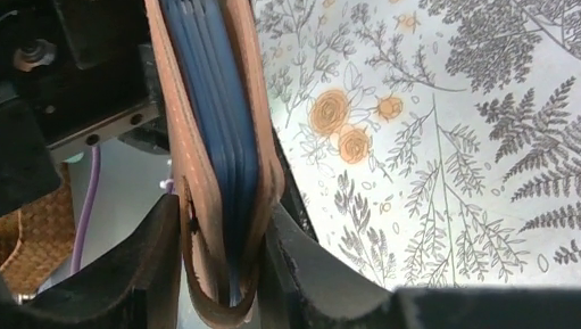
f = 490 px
Find the depth of point (x=248, y=187). Reply in plain English. It's about 11.3 cm away.
How far off is point (x=30, y=52) from whoever took this picture? Reply in plain English. 15.5 cm, roughly.
Is it more than 18 cm from the camera to point (x=574, y=187)? (Y/N) Y.
